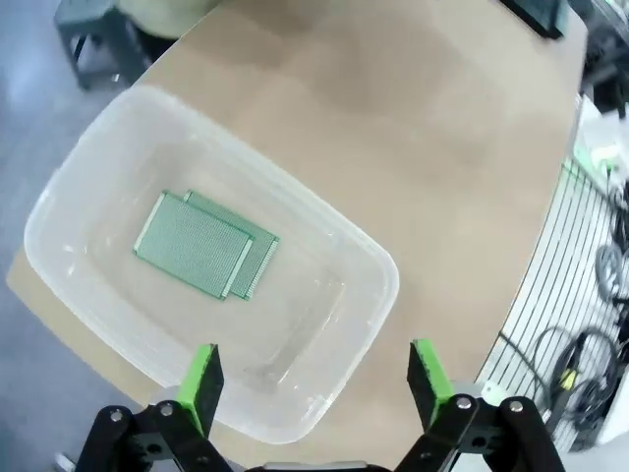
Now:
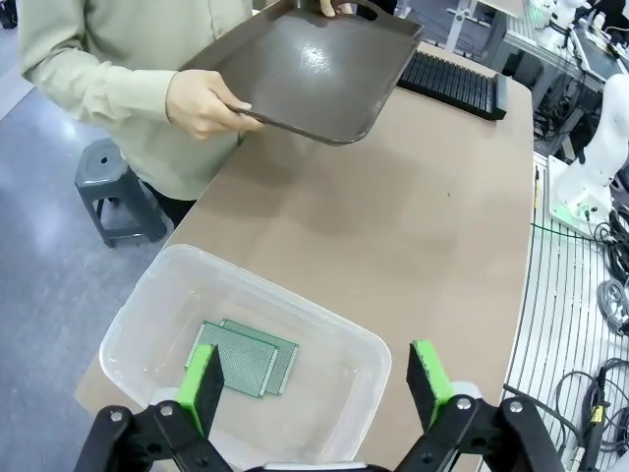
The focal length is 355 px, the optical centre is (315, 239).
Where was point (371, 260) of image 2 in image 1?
[386, 147]
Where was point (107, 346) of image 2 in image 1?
[35, 226]
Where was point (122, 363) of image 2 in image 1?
[56, 242]
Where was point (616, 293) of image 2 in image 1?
[613, 260]
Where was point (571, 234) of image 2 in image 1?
[587, 183]
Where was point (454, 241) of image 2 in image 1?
[484, 152]
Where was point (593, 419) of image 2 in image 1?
[564, 383]
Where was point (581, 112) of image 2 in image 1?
[615, 70]
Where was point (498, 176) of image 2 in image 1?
[541, 96]
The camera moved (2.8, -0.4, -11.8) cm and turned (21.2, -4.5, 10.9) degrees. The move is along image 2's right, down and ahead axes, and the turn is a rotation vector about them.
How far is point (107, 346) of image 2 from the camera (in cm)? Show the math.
In image 1: (35, 226)
Lens distortion: too large to triangulate
Depth by eye ~ 37.7 cm
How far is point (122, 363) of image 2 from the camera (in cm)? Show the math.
In image 1: (56, 242)
Lens distortion: too large to triangulate
Depth by eye ~ 40.6 cm
